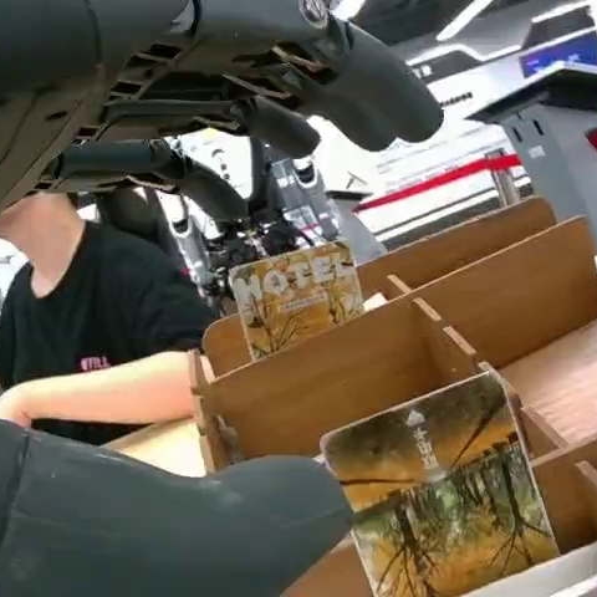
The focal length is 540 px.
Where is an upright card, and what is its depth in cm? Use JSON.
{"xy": [295, 297], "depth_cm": 23.4}
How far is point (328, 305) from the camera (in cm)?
23.8
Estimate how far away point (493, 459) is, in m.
0.157
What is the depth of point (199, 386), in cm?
22.3
